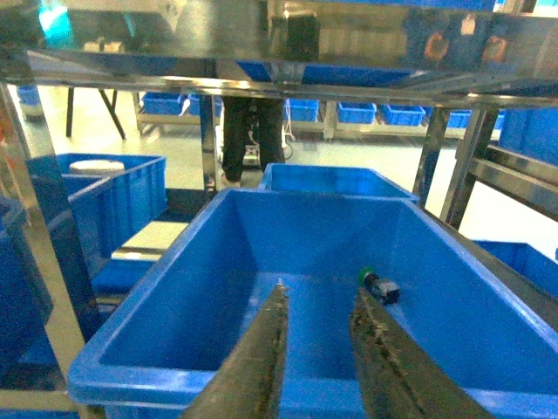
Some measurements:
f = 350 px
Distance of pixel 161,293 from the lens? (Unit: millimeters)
Approximately 327 millimeters
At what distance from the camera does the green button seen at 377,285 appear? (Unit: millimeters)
Approximately 622 millimeters
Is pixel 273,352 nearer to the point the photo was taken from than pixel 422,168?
Yes
